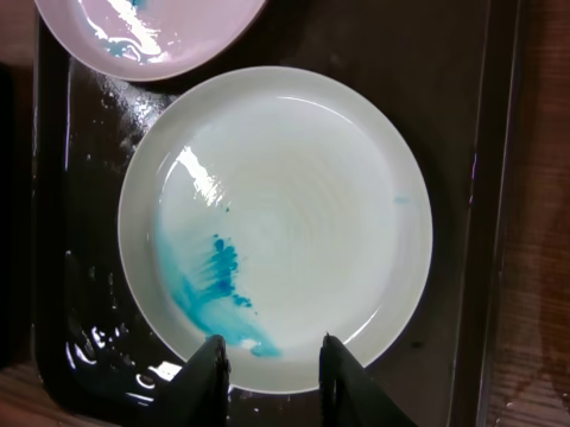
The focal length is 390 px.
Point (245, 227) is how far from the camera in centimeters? Roughly 23.9 cm from the viewpoint.
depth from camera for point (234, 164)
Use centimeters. About 23.8 cm.
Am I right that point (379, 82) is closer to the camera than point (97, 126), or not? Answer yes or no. yes
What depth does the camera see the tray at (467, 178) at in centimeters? Approximately 21.0 cm.
